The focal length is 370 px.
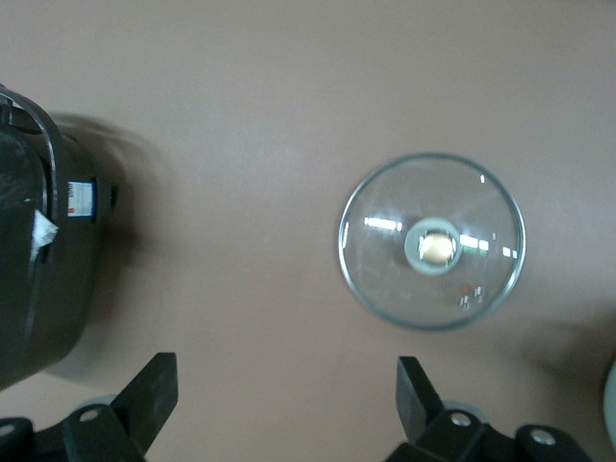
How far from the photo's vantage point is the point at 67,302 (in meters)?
0.487

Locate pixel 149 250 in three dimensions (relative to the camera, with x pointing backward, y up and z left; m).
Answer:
(-0.560, -0.023, 0.243)

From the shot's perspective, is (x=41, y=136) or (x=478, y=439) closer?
(x=478, y=439)

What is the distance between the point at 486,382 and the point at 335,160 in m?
0.365

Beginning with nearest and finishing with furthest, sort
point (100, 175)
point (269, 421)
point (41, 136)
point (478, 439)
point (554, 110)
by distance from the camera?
1. point (478, 439)
2. point (41, 136)
3. point (554, 110)
4. point (100, 175)
5. point (269, 421)

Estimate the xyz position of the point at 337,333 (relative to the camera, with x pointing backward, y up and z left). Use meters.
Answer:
(-0.527, -0.139, -0.037)

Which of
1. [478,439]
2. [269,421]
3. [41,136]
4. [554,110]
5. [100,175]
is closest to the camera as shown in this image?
[478,439]

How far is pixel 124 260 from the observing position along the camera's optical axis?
56.8 cm

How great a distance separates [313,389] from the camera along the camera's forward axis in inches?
21.13

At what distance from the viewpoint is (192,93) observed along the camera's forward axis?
53.6 centimetres

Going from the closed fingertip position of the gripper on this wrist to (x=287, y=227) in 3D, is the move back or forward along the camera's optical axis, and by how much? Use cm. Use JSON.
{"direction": "forward", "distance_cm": 36.4}

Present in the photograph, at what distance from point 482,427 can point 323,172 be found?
43.7 cm

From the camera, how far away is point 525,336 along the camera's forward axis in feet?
1.608

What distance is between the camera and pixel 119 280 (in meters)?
0.571

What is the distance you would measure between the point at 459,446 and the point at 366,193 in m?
0.432

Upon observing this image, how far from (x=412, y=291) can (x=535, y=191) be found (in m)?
0.204

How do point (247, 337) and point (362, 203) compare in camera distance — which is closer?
point (362, 203)

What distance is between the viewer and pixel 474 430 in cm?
10.0

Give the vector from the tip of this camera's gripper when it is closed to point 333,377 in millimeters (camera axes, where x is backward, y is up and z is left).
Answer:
(-367, -141, -42)

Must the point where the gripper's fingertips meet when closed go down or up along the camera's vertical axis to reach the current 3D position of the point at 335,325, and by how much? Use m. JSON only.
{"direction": "down", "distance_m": 0.066}

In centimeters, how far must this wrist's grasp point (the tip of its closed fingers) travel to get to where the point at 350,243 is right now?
36.1

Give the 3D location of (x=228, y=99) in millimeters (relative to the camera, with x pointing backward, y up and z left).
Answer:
(-528, 193, 117)

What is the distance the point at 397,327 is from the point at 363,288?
0.072 metres

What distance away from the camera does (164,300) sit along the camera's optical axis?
562 millimetres

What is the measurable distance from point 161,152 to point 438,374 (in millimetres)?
506

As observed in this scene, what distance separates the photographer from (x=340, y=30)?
500mm

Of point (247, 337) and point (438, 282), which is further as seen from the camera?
point (247, 337)
